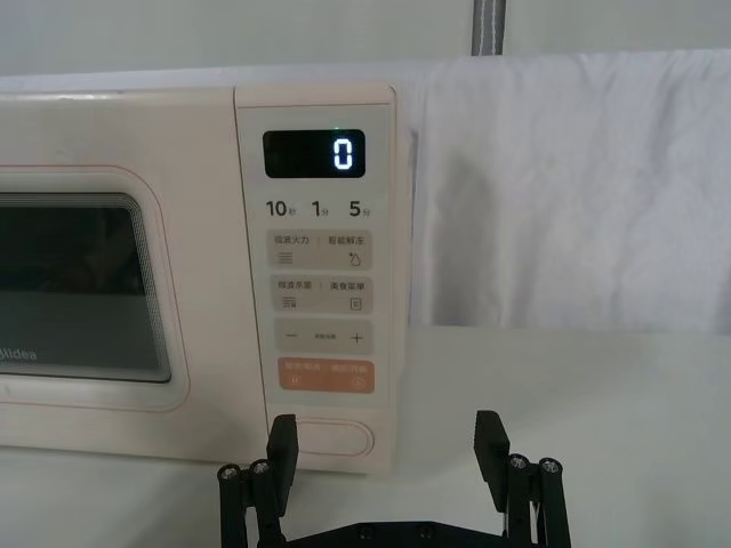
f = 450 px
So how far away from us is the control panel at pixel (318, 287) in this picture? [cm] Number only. 25.4
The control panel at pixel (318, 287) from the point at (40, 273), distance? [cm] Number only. 17.8
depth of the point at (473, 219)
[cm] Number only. 57.4
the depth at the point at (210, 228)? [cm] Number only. 25.0
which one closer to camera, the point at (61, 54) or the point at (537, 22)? point at (537, 22)
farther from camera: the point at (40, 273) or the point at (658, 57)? point at (658, 57)
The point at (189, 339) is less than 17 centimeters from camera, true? no
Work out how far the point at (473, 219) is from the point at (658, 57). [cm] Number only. 26.6
